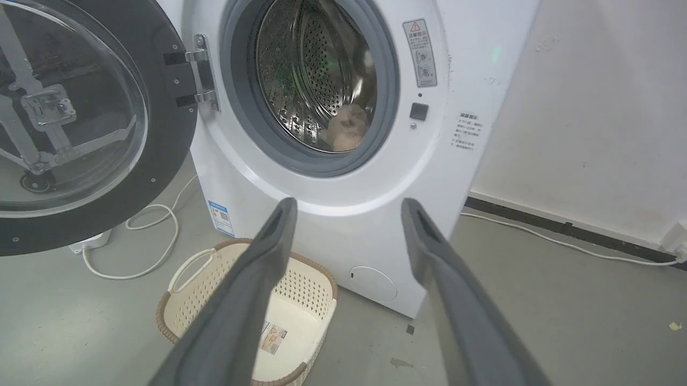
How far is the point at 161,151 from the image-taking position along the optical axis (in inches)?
19.07

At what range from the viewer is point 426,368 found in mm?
537

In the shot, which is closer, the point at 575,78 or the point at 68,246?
the point at 575,78

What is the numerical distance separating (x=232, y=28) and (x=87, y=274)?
29.32 inches

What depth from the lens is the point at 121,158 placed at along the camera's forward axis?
38.8 cm

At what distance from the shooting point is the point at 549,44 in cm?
64.3

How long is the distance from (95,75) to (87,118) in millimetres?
58

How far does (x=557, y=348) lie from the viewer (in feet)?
1.875

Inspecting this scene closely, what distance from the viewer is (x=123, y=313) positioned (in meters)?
0.594

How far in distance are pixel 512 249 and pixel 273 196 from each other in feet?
2.443

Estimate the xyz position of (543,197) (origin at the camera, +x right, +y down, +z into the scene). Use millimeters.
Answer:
(651, 20, 831)

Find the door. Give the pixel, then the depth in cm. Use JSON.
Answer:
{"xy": [161, 139], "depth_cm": 47.7}

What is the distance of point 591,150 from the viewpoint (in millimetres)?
715

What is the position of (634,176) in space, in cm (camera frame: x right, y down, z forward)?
(82.5, -4.4, 70.0)

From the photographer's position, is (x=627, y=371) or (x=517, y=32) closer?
(x=517, y=32)

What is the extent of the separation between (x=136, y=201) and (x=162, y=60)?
258 millimetres

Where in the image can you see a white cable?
(176, 232)

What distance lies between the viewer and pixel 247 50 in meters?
0.490

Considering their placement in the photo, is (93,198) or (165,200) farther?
(165,200)
